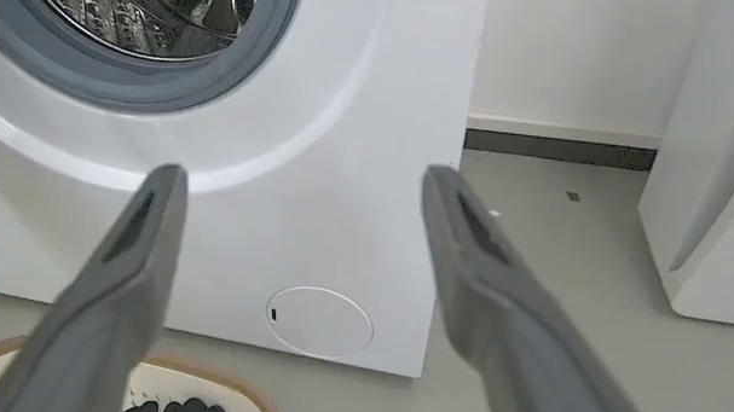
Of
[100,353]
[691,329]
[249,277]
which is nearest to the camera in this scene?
[100,353]

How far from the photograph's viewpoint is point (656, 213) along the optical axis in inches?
33.60

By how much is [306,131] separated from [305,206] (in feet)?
0.241

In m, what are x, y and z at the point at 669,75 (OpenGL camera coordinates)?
(0.451, 0.199, -0.929)

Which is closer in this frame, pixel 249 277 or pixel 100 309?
pixel 100 309

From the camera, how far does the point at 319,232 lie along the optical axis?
1.811 feet

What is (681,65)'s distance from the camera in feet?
3.005

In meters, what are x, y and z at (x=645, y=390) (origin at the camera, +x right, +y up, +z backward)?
(0.303, -0.201, -0.711)

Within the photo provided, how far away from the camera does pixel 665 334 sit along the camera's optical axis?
77.8 centimetres

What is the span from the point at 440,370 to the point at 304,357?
15.7 centimetres

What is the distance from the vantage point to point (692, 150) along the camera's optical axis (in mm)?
749

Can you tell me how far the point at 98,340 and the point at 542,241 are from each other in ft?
2.858

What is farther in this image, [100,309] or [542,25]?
[542,25]

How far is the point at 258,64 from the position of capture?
0.473 metres

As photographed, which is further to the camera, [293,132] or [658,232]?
[658,232]

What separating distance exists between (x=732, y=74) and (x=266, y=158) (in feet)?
1.657

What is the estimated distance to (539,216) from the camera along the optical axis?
941mm

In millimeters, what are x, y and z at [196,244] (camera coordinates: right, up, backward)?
(-172, -38, -586)

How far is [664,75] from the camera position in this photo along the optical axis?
0.930 m

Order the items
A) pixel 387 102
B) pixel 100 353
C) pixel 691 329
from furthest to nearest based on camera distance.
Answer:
pixel 691 329 > pixel 387 102 > pixel 100 353

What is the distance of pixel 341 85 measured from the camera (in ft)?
1.547

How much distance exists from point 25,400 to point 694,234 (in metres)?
0.807

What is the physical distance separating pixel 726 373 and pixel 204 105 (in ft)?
2.156
